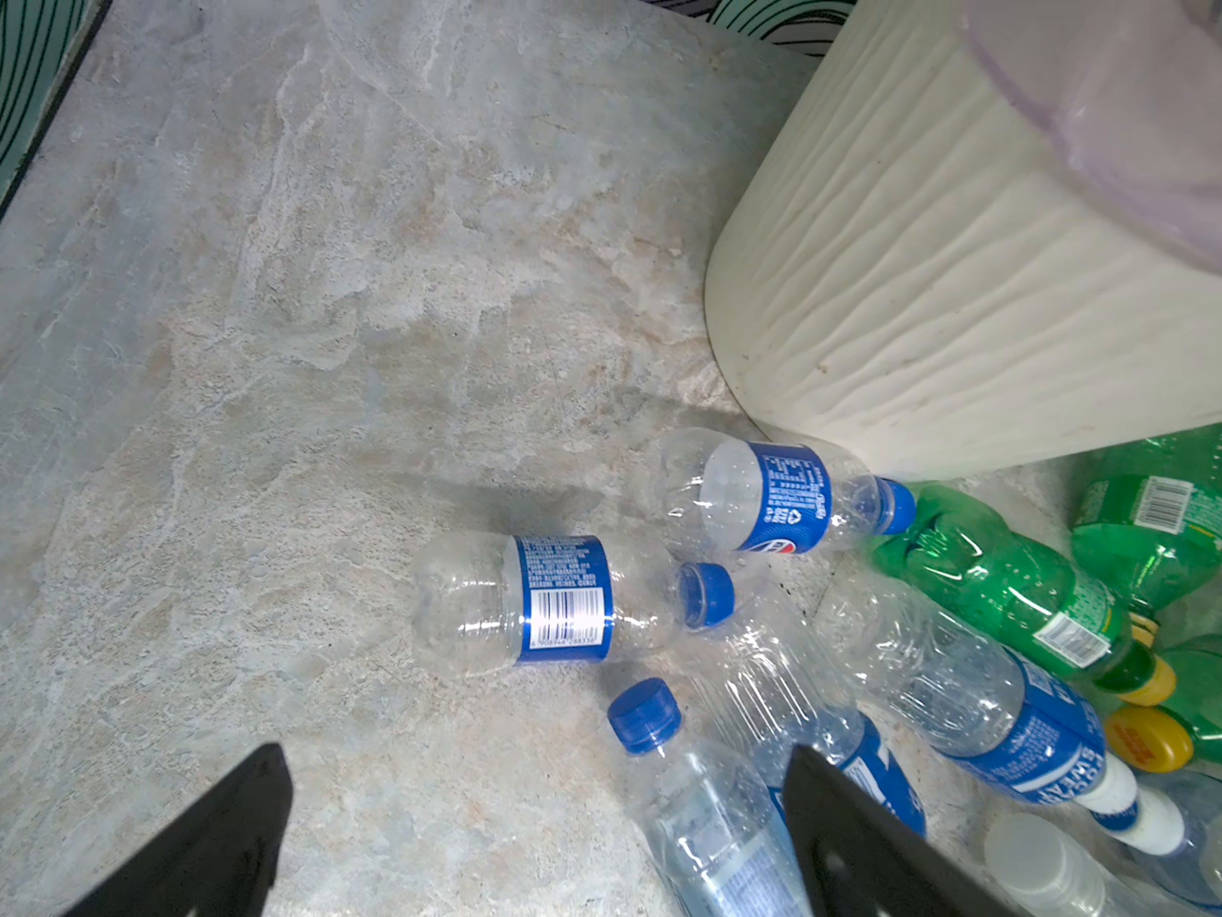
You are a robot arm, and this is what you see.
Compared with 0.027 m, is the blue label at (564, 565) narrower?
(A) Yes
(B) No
B

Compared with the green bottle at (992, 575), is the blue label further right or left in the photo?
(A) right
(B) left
B

